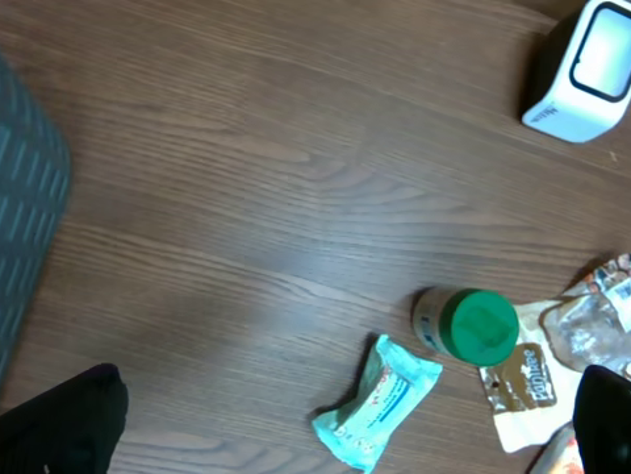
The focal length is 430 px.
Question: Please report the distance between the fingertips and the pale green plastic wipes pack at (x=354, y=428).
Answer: about 32.2 cm

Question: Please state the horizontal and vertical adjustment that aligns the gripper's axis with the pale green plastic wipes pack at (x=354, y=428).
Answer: 1.8 cm to the right and 25.2 cm down

